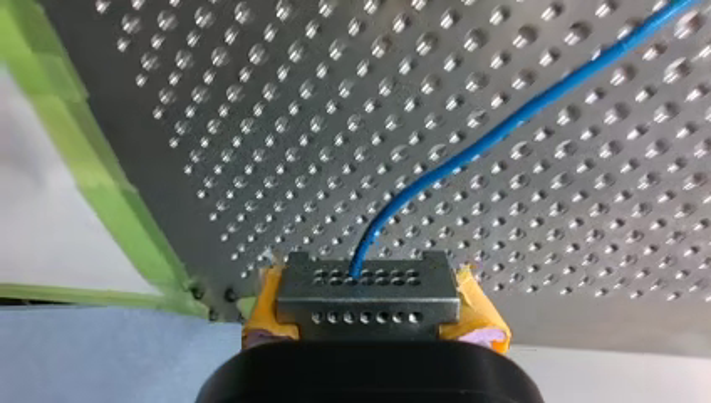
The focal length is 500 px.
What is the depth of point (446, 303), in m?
0.110
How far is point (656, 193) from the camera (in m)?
0.256
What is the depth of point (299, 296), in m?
0.112
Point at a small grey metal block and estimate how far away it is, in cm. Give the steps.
Pixel: (391, 306)
Edges: (279, 296), (456, 296)
Size in pixels = 456 - 279 = 177 px
Actual size ~ 3.9 cm
Distance from the camera = focal length * actual size / size in pixels = 500 * 3.9 / 177 = 11.0 cm
